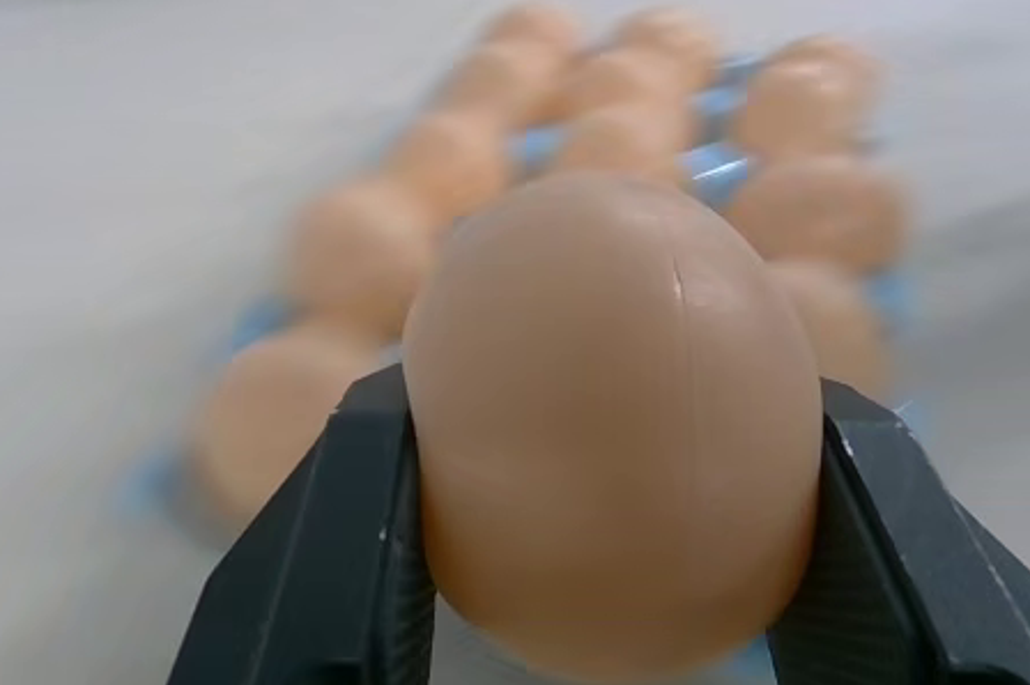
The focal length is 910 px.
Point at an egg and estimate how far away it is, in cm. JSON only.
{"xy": [615, 401], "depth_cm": 7.0}
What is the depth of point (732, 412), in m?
0.071
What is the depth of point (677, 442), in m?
0.070
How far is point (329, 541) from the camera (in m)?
0.066
